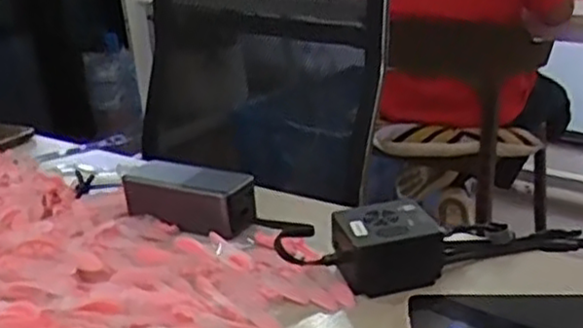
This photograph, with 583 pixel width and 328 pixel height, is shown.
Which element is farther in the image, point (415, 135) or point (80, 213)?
point (415, 135)

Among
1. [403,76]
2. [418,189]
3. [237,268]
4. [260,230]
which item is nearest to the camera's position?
[237,268]

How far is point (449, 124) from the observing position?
1.638 metres

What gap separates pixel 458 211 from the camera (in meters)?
1.998

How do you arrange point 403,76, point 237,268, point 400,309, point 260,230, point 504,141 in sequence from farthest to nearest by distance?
point 504,141
point 403,76
point 260,230
point 237,268
point 400,309

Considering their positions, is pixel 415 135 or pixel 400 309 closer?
pixel 400 309

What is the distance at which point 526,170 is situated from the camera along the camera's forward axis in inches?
91.52

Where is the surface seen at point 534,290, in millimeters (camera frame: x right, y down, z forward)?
(186, 96, 544)

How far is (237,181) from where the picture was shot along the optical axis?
68.8 centimetres

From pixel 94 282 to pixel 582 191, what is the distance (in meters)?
2.089

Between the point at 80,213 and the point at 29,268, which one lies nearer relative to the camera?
the point at 29,268

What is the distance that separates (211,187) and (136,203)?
3.57 inches

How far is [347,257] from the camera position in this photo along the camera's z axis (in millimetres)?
582

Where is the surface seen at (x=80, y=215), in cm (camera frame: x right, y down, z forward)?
(-20.0, 4.9, 70.6)

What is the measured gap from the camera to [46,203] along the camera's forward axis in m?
0.764

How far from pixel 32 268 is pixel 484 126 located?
118.0cm

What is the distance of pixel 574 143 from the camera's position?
2643 millimetres

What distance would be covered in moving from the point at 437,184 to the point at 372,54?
958 millimetres

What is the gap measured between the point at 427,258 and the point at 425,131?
1.092 meters

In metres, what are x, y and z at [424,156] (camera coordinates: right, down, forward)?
(0.302, -0.018, 1.640)

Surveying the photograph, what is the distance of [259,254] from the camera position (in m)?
0.636

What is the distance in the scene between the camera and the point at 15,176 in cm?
82.8

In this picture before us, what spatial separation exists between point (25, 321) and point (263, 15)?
5.192 feet
